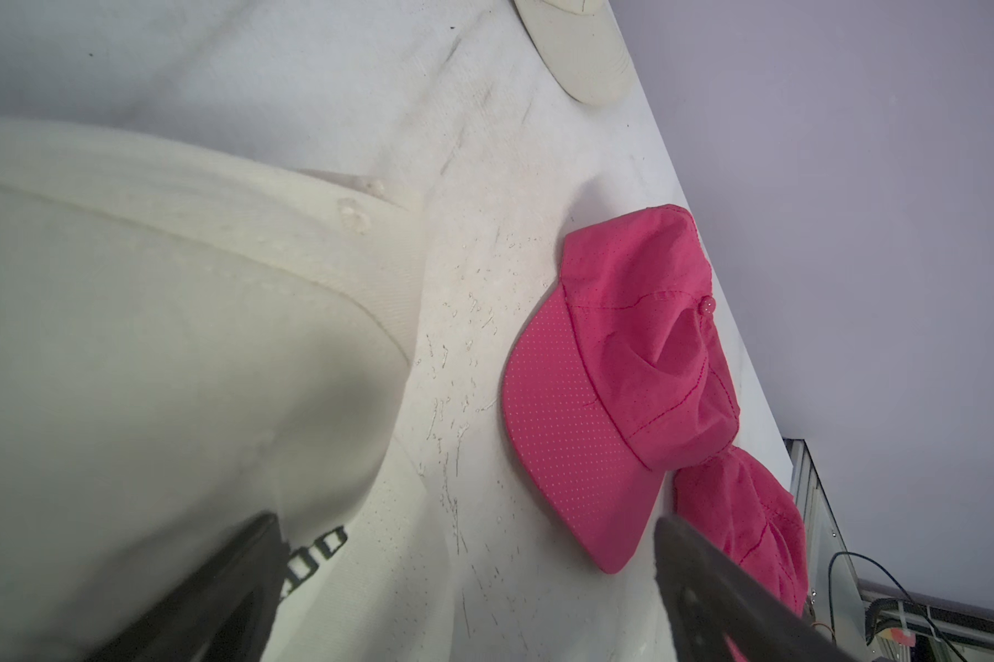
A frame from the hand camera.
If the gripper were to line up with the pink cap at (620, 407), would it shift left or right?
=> right
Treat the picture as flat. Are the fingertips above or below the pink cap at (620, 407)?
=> below
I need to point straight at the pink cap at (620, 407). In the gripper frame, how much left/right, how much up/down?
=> right: 9.7 centimetres, down: 6.9 centimetres
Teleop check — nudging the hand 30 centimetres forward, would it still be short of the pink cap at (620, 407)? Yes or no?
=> no
